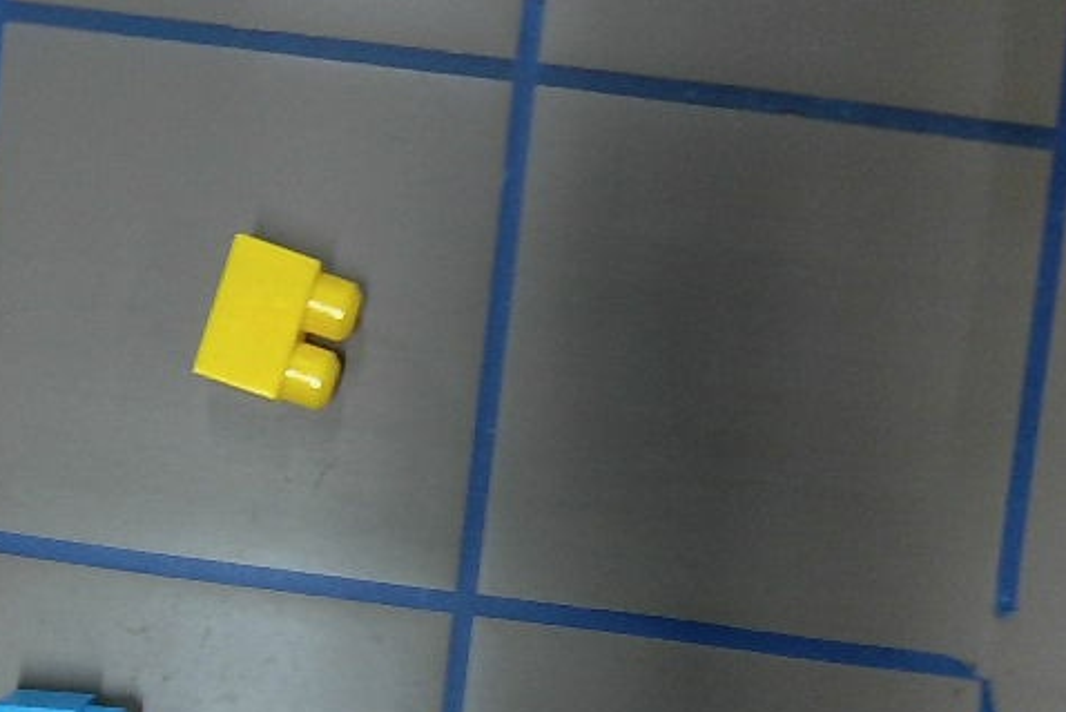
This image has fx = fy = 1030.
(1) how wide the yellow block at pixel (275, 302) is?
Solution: 2.3 in
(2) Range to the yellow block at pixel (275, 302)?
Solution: 17.2 in
